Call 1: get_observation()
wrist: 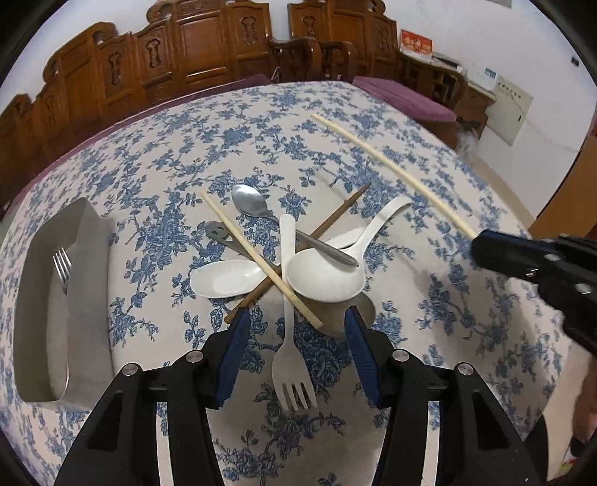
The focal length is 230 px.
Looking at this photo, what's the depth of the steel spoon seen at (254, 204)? 217 mm
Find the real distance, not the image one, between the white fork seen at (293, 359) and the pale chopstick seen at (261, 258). 82 mm
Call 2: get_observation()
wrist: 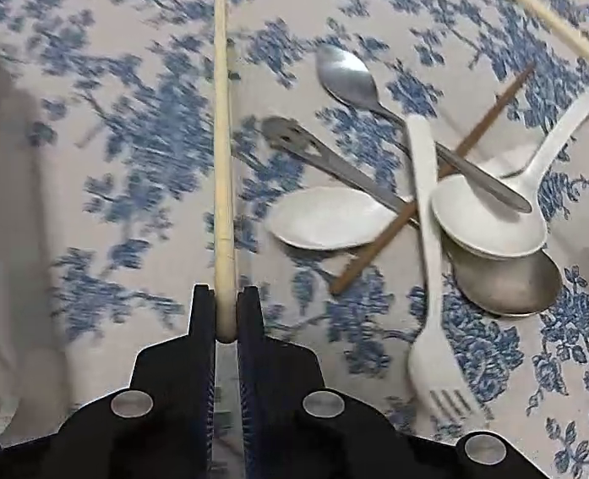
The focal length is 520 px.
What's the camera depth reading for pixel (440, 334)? 208 mm
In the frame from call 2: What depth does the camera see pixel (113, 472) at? 69 mm
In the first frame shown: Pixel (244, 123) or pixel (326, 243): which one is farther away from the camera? Pixel (244, 123)
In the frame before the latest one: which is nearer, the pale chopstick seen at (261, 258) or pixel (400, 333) Pixel (400, 333)
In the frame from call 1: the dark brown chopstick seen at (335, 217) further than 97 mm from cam Yes
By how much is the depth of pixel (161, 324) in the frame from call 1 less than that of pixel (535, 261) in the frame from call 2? 64 mm
